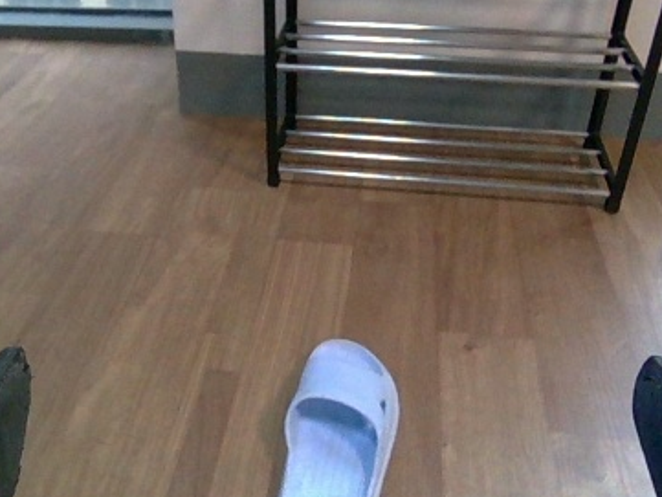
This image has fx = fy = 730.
Judging by depth only, is pixel (90, 226) nearer to the viewer than pixel (589, 395)?
A: Yes B: No
Answer:
B
Judging by depth only, is pixel (125, 353) nearer to the viewer than pixel (364, 175)?
A: No B: Yes
Answer:
B
Judging by depth only, is pixel (578, 158) nearer to the viewer than pixel (472, 310)?
A: Yes B: No
Answer:
B
What's the depth of pixel (329, 50) in this frame?
A: 410mm B: 834mm C: 585mm D: 1189mm
Answer:
D
What is the direct line distance between pixel (472, 310) and pixel (125, 353)?
A: 153mm B: 94mm C: 399mm D: 247mm
Answer:
C
